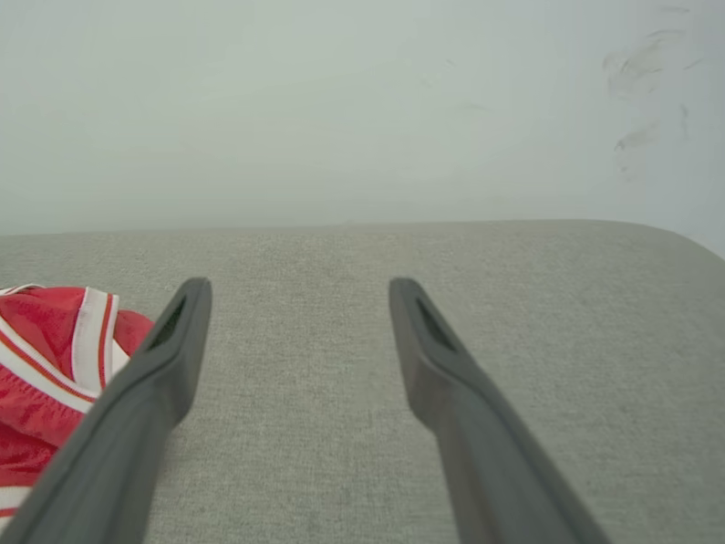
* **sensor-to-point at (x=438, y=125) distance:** 22 in
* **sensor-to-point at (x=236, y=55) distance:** 20 in
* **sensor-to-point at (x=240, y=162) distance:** 23 in
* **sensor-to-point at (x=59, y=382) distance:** 7 in
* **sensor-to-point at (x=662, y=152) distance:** 24 in
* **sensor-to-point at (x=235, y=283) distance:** 14 in
